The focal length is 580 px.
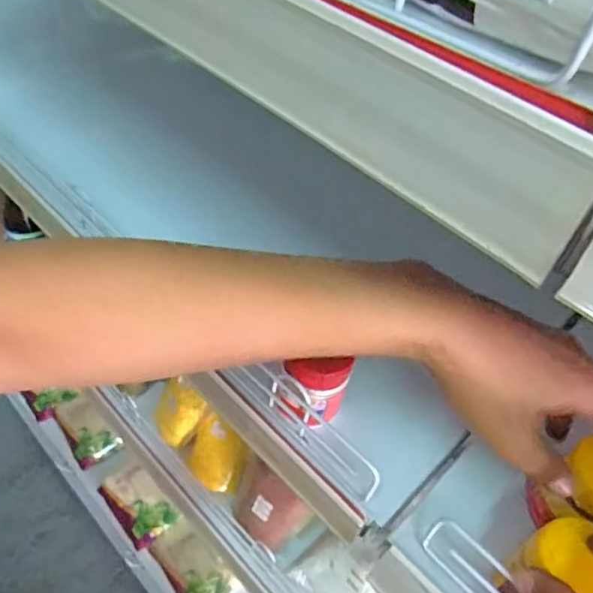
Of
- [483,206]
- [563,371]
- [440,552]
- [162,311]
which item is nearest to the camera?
[483,206]

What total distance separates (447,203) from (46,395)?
1288mm

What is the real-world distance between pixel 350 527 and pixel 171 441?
392 millimetres

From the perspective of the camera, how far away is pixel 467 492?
38.1 centimetres

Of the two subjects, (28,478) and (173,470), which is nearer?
(173,470)

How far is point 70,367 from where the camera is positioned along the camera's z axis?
25.9 cm

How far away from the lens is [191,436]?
2.262 feet

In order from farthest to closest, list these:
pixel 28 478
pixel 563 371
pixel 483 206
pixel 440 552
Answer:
1. pixel 28 478
2. pixel 440 552
3. pixel 563 371
4. pixel 483 206

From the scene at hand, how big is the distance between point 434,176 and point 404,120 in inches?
0.77

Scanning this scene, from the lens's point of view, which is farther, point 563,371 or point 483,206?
point 563,371

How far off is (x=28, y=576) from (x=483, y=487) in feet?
3.845

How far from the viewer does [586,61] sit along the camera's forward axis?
0.148 metres

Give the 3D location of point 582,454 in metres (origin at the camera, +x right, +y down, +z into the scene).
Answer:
(0.156, 0.086, 0.334)

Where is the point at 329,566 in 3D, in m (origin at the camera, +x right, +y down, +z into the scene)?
(0.032, 0.277, 0.611)

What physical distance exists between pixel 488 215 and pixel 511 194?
0.036ft

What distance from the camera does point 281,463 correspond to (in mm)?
391

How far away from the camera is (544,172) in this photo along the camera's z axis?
0.152 metres

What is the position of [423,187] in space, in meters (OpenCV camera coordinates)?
(0.039, -0.035, 0.184)

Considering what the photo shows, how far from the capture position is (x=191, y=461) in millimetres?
694

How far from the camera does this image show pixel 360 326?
27.2 centimetres

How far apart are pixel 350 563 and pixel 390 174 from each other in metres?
0.515

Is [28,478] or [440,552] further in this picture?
[28,478]

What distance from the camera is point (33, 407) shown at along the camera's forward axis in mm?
1284
